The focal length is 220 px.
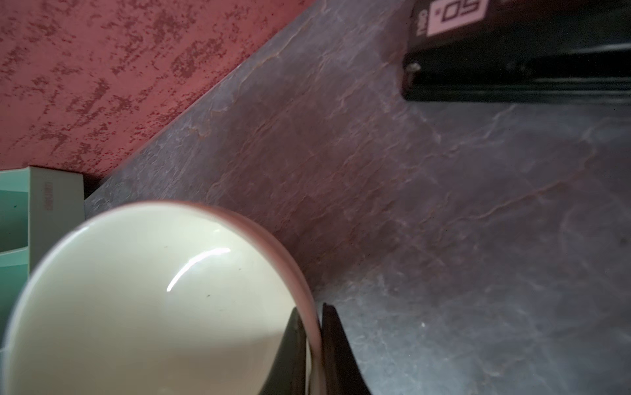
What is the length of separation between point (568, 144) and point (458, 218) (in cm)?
5.0

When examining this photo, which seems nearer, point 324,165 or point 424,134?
point 424,134

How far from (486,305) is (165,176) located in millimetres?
244

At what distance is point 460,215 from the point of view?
0.349ft

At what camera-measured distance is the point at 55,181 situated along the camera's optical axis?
247mm

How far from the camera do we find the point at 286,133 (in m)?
0.15

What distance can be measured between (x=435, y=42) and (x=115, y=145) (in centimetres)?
31.8

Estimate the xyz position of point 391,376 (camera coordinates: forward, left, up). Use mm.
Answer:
(112, -41, -86)

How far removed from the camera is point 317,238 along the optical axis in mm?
136

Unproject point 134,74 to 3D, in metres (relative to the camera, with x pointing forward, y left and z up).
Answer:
(0.186, 0.149, 0.093)

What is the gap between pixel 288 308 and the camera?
4.33 inches

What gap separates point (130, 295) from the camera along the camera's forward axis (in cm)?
11.1

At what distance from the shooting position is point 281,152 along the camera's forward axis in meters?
0.15

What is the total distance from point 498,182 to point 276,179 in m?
0.12

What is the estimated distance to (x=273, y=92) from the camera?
0.16 meters

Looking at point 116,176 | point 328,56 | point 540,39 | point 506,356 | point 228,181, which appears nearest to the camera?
point 540,39

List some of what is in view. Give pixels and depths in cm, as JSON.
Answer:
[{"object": "cream bowl", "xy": [154, 300], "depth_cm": 11.7}]

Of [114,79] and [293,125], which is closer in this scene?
[293,125]
